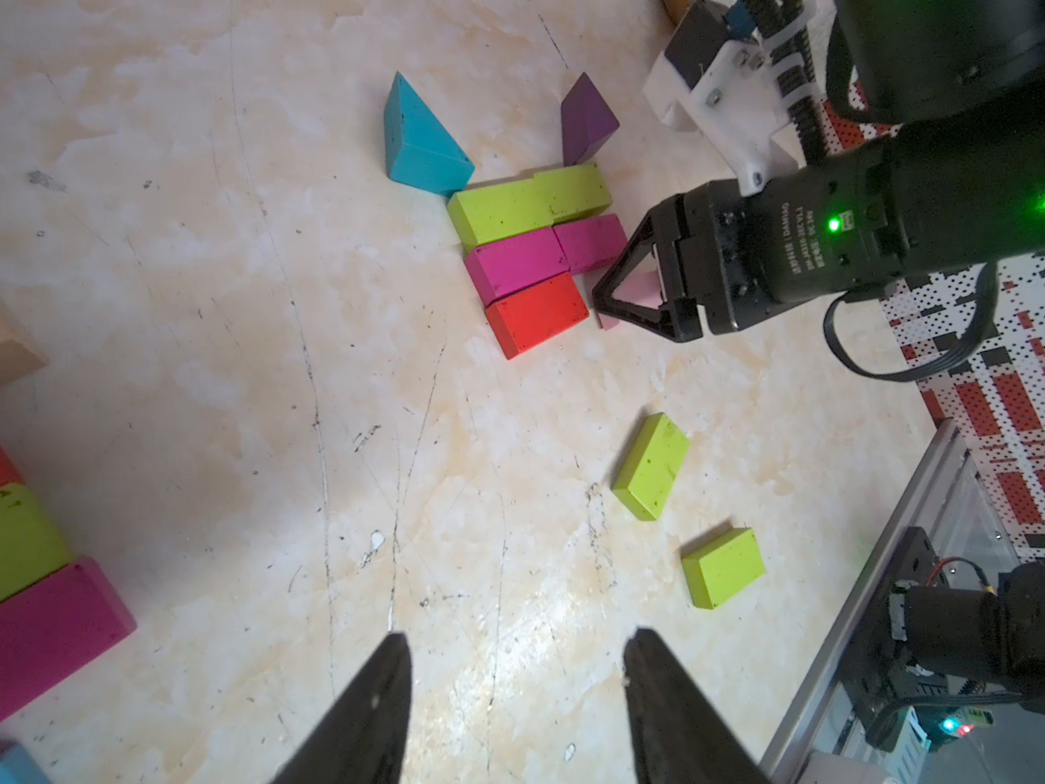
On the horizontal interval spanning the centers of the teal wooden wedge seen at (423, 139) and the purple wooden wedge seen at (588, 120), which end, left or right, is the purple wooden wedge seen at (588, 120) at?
Right.
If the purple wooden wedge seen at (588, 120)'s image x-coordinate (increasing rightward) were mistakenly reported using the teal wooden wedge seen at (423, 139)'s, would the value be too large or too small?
Too small.
